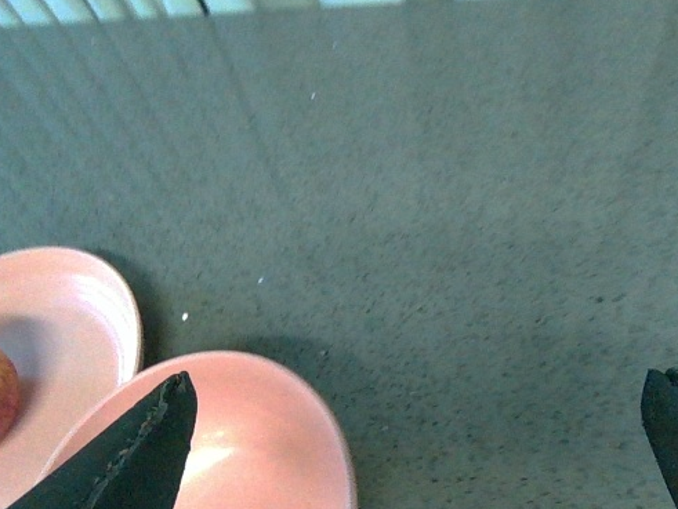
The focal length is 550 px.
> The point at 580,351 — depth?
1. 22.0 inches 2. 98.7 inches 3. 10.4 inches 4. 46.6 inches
3. 10.4 inches
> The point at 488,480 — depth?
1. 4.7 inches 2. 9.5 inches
2. 9.5 inches
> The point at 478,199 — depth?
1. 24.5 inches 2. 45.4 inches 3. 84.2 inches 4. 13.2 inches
4. 13.2 inches
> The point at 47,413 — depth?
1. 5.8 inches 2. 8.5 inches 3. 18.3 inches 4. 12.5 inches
4. 12.5 inches
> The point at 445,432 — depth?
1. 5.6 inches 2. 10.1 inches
2. 10.1 inches
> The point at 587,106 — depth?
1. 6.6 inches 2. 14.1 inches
2. 14.1 inches
